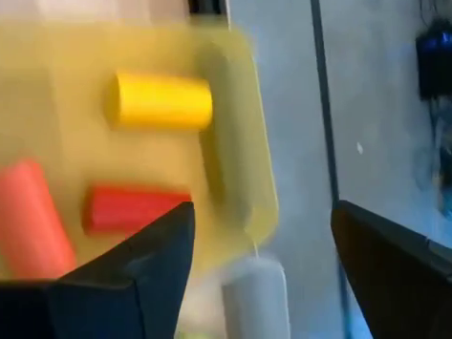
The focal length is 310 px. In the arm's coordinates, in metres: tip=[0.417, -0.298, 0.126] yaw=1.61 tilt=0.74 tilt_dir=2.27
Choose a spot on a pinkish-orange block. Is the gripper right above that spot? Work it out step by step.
Pinkish-orange block: at (22, 218)
Going straight down, the gripper lands at: (153, 205)
Offset right in the picture ~ -0.067 m
Offset up in the picture ~ -0.004 m
Picture right, in the arm's axes = (cos(yaw), sin(yaw)) = (cos(1.61), sin(1.61)) = (-0.039, 0.999)
Picture up, in the arm's axes = (-sin(yaw), cos(yaw)) = (-0.999, -0.039)
Move = offset right * picture right + offset up * picture up = -0.067 * (-0.039, 0.999) + (-0.004) * (-0.999, -0.039) = (0.007, -0.067) m
New position = tip + move = (0.417, -0.298) + (0.007, -0.067) = (0.424, -0.365) m
Distance to move = sqrt(0.007**2 + (-0.067)**2) = 0.067 m
Lined up (within 0.02 m)? 0.067 >= 0.02, so no
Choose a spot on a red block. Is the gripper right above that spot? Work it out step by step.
Red block: at (133, 209)
Going straight down, the gripper lands at: (153, 205)
Offset right in the picture ~ -0.013 m
Offset up in the picture ~ -0.002 m
Picture right, in the arm's axes = (cos(yaw), sin(yaw)) = (cos(1.61), sin(1.61)) = (-0.039, 0.999)
Picture up, in the arm's axes = (-sin(yaw), cos(yaw)) = (-0.999, -0.039)
Move = offset right * picture right + offset up * picture up = -0.013 * (-0.039, 0.999) + (-0.002) * (-0.999, -0.039) = (0.003, -0.013) m
New position = tip + move = (0.417, -0.298) + (0.003, -0.013) = (0.420, -0.311) m
Distance to move = sqrt(0.003**2 + (-0.013)**2) = 0.013 m
Lined up (within 0.02 m)? 0.013 < 0.02, so yes
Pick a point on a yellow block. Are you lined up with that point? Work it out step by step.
Yellow block: at (161, 100)
Going straight down, the gripper lands at: (153, 205)
Offset right in the picture ~ -0.001 m
Offset up in the picture ~ 0.062 m
Picture right, in the arm's axes = (cos(yaw), sin(yaw)) = (cos(1.61), sin(1.61)) = (-0.039, 0.999)
Picture up, in the arm's axes = (-sin(yaw), cos(yaw)) = (-0.999, -0.039)
Move = offset right * picture right + offset up * picture up = -0.001 * (-0.039, 0.999) + 0.062 * (-0.999, -0.039) = (-0.062, -0.003) m
New position = tip + move = (0.417, -0.298) + (-0.062, -0.003) = (0.355, -0.301) m
Distance to move = sqrt((-0.062)**2 + (-0.003)**2) = 0.062 m
Lined up (within 0.02 m)? 0.062 >= 0.02, so no
